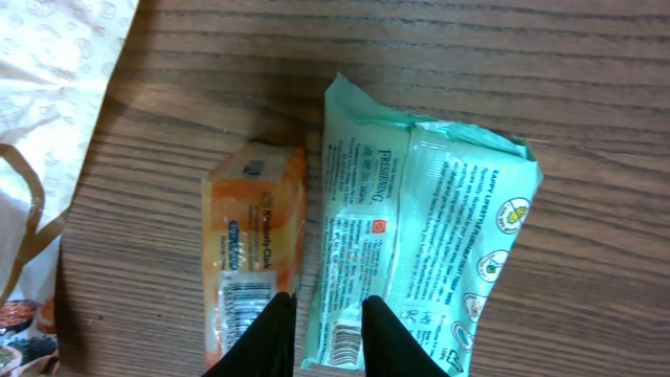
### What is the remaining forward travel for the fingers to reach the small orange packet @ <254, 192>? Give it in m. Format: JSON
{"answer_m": 0.008}

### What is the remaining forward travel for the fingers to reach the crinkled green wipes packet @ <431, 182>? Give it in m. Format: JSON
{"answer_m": 0.029}

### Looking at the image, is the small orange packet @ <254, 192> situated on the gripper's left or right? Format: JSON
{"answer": "left"}

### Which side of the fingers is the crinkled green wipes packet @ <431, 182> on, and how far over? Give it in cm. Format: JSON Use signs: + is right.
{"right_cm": 3.2}

